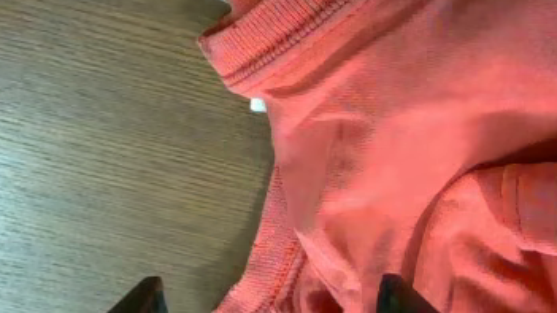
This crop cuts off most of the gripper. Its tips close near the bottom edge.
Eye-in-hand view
Q1. Please give the horizontal and the vertical move that line up the jaws with the T-shirt at x=526, y=118.
A1. right 7.3 cm, up 0.7 cm

Q2. How much more must the gripper move forward for its fingers to be level with the T-shirt at x=526, y=118?
A2. 6.4 cm

